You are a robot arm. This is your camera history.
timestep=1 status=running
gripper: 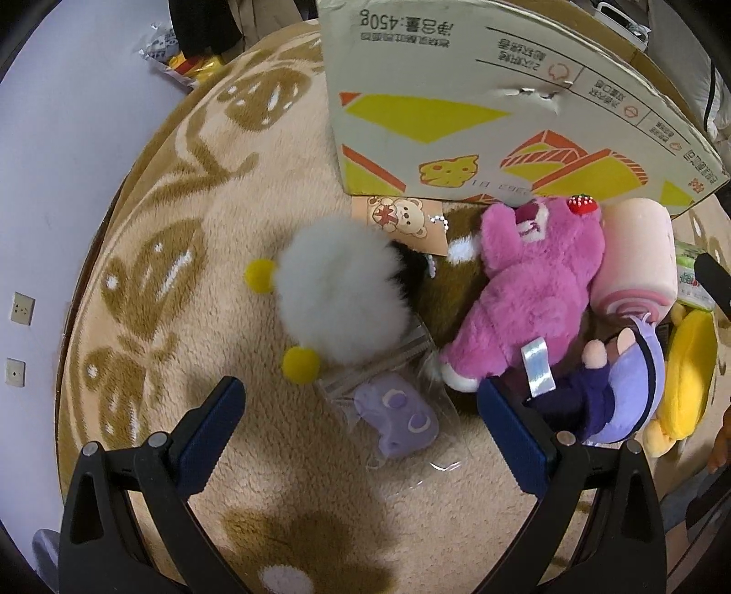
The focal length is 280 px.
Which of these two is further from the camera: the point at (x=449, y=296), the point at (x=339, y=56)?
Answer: I think the point at (x=449, y=296).
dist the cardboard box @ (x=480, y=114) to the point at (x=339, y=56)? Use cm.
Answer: Roughly 5.3cm in a straight line.
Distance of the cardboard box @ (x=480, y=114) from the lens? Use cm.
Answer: I'd say 7.9cm.
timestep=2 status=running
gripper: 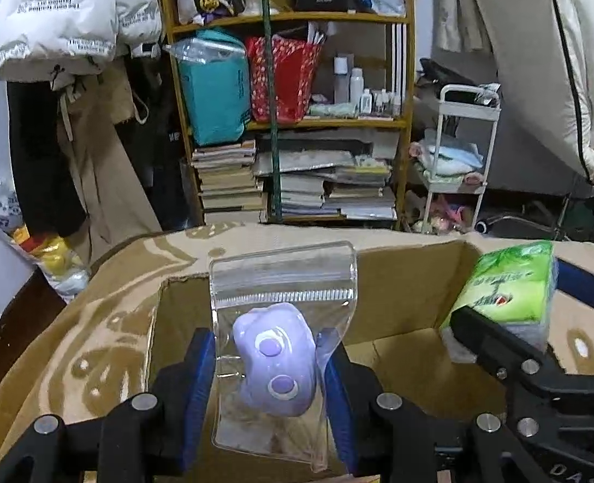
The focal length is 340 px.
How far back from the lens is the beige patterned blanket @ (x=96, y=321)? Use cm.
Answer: Looks like 35.1cm.
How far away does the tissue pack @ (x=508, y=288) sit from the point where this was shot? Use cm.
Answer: Looks like 13.9cm.
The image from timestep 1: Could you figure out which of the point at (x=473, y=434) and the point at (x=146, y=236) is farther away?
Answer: Probably the point at (x=146, y=236).
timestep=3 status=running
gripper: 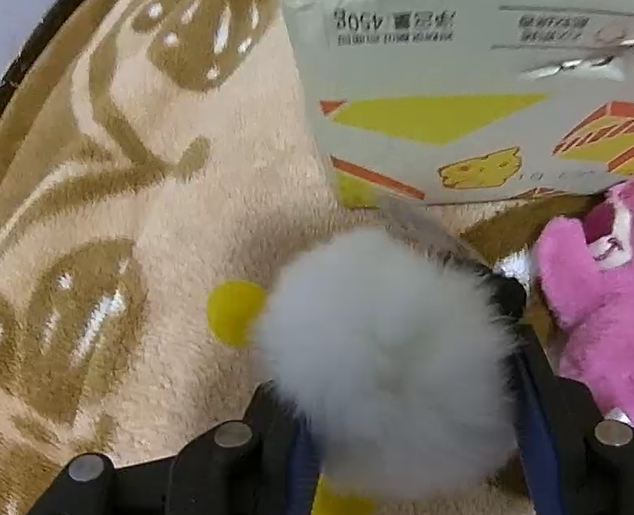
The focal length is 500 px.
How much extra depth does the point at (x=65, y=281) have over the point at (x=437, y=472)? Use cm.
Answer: The point at (x=65, y=281) is 14.1cm farther back.
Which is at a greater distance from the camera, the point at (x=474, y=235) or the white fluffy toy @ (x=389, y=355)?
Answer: I think the point at (x=474, y=235).
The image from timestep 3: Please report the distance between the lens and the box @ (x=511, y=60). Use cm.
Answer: It's about 10.5cm away.
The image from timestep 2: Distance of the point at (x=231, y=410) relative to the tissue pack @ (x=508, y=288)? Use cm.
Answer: About 13.5cm.
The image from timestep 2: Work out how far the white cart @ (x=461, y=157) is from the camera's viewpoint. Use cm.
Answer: It's 90.6cm away.
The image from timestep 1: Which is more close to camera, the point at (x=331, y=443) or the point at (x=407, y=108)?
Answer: The point at (x=407, y=108) is closer to the camera.
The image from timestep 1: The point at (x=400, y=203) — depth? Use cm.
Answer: 14.4cm, roughly.
